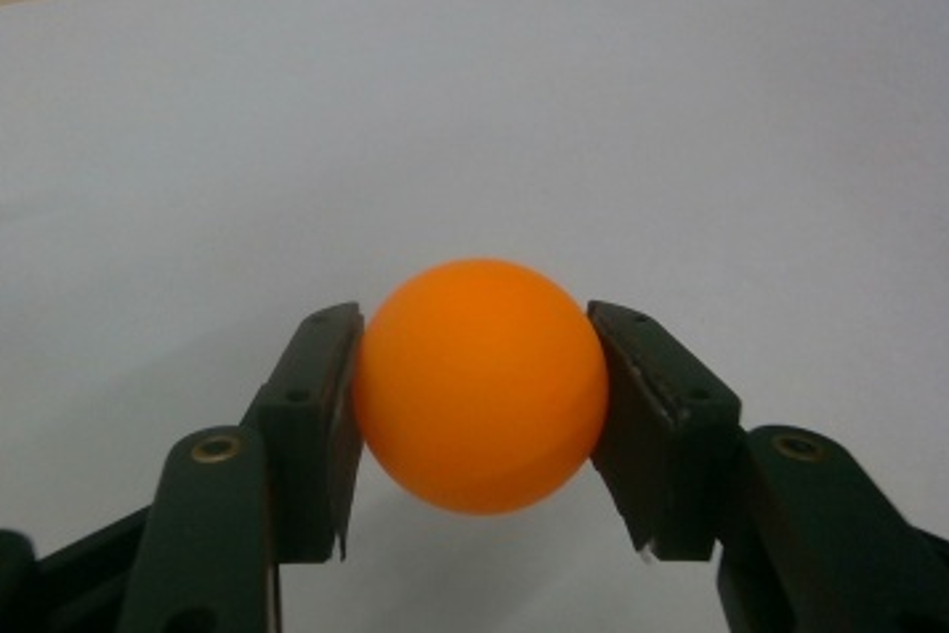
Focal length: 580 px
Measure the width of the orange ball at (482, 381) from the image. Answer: 3.5 cm
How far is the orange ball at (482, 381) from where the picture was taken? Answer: 6.9 cm
